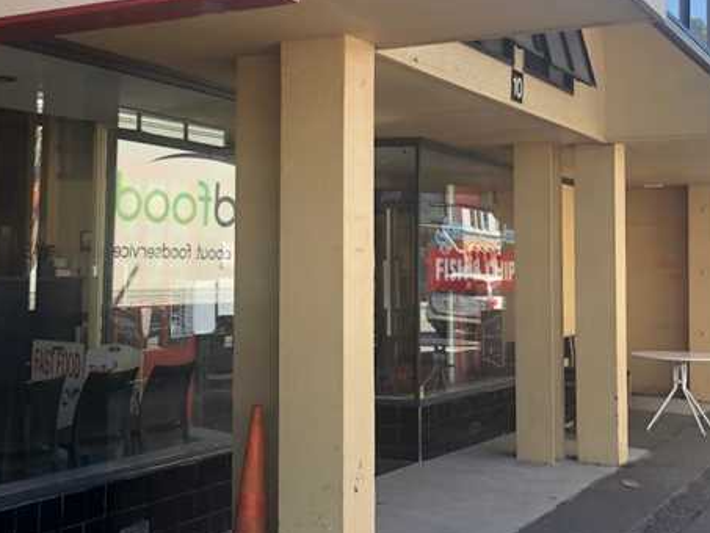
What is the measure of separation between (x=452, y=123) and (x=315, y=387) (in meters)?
3.34

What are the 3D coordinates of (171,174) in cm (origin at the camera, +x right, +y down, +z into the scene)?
(-128, -64, 690)

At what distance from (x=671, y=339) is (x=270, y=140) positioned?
1040 centimetres

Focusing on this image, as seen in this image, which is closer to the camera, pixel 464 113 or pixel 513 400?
pixel 464 113

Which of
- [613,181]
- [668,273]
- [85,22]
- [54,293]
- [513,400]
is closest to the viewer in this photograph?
[85,22]

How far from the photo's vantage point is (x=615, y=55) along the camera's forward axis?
8601mm

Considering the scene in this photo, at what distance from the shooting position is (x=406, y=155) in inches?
345

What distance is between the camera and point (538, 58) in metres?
7.37

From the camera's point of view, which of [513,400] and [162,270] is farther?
[513,400]

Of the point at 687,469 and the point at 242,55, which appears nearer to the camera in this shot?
the point at 242,55

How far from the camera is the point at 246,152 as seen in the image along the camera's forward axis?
521cm

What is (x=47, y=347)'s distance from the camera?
637 cm

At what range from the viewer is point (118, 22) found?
2883mm

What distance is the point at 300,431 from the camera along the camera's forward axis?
485 cm

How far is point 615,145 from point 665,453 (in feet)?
9.87

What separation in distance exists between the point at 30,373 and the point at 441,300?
4466 millimetres

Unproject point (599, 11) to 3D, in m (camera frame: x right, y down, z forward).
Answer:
(1.04, -1.09, 4.35)

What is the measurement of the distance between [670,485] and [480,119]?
3.36 metres

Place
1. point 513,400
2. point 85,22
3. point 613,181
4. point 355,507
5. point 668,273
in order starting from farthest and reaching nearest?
point 668,273, point 513,400, point 613,181, point 355,507, point 85,22

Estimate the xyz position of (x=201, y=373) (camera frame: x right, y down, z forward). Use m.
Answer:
(-1.07, 0.74, 6.98)

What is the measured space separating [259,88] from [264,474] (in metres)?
1.95

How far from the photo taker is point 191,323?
7.03 metres

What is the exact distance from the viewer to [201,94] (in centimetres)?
638
